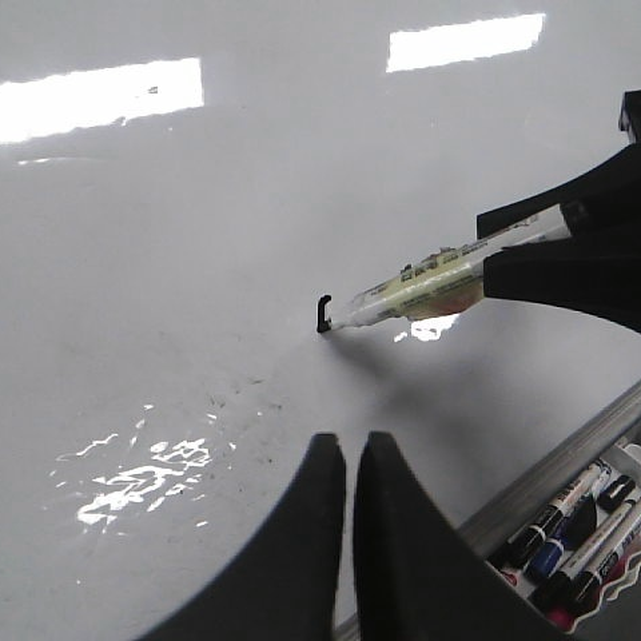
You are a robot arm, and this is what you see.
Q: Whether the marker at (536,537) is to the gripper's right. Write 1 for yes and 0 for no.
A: 1
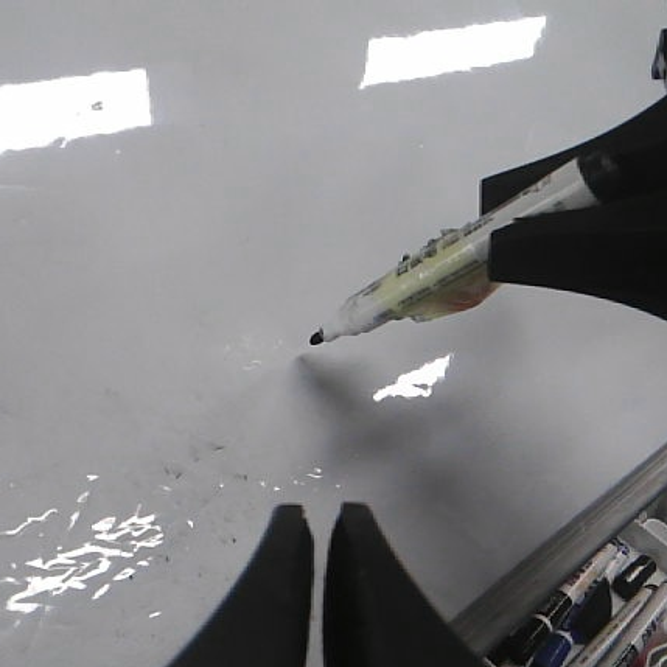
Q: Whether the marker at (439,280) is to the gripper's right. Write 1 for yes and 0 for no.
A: 1
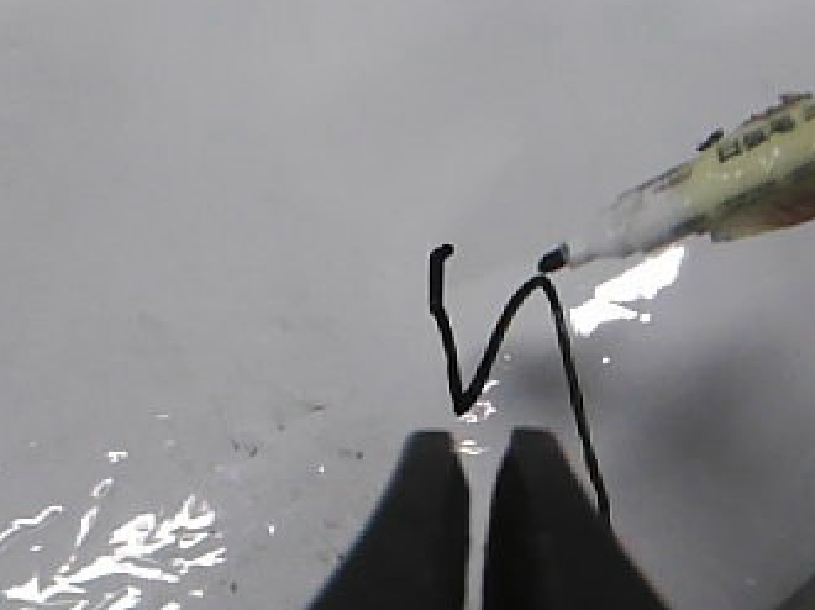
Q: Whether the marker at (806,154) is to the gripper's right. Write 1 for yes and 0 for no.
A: 1
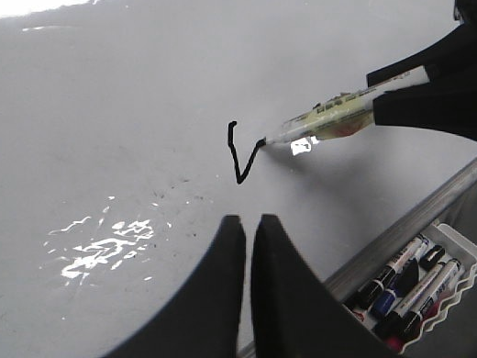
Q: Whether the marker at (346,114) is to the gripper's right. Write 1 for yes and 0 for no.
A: 1
